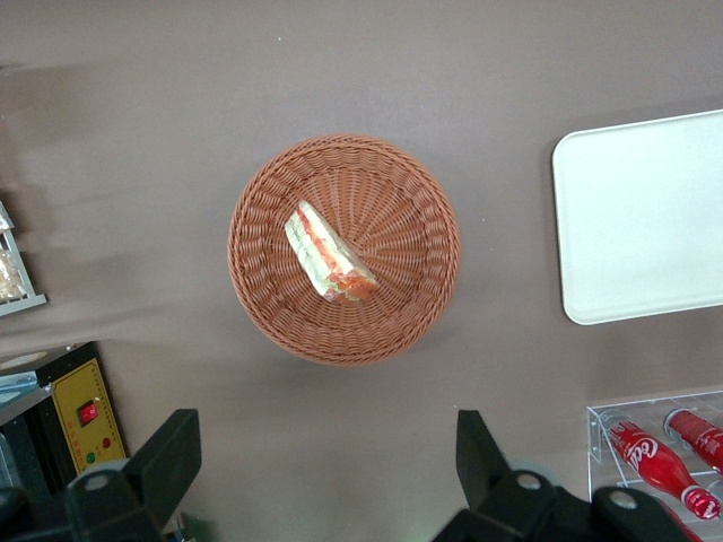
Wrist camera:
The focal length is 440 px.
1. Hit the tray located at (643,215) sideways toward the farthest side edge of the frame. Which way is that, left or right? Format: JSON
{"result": "left"}
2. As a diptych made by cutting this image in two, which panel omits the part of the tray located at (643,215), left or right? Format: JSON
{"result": "left"}
